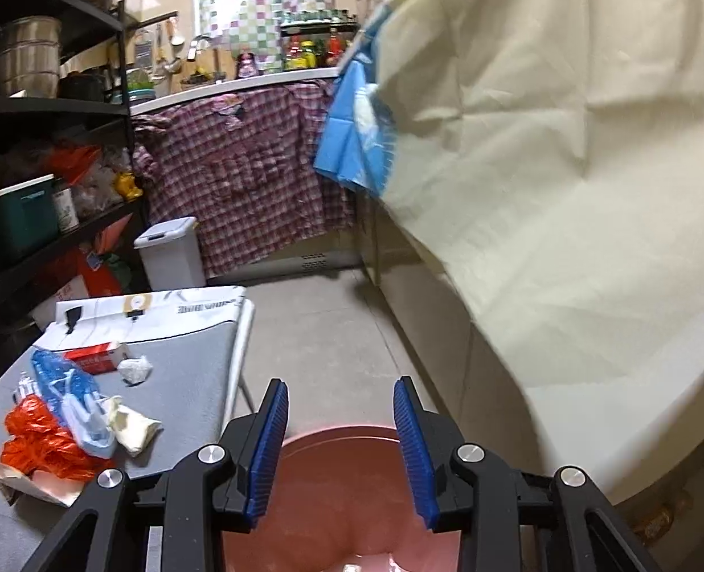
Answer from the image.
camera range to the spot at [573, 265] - 14.1 cm
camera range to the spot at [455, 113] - 33.2 cm
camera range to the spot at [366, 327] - 106.5 cm
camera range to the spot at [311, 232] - 130.8 cm
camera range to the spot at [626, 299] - 10.0 cm
